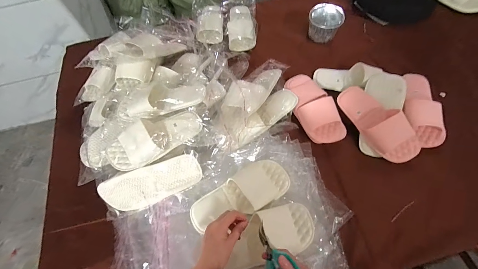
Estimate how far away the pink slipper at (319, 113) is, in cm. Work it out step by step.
Edge pixels: (300, 74), (329, 143)
Physical size parallel to the image plane ≈ 21.8 cm
Size in the image = √((329 - 300)² + (143 - 74)²) = 75 px
Focal length ≈ 230 px
Depth = focal length · physical size / size in the image = 230 · 21.8 / 75 = 66.9 cm
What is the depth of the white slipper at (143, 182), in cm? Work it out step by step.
Edge pixels: (103, 201), (201, 168)
Physical size parallel to the image plane ≈ 25.3 cm
Size in the image = √((201 - 103)² + (201 - 168)²) = 103 px
Depth = focal length · physical size / size in the image = 230 · 25.3 / 103 = 56.5 cm
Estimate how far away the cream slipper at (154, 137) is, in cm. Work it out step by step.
Edge pixels: (109, 163), (198, 114)
Physical size parallel to the image plane ≈ 23.8 cm
Size in the image = √((198 - 109)² + (163 - 114)²) = 102 px
Depth = focal length · physical size / size in the image = 230 · 23.8 / 102 = 53.7 cm
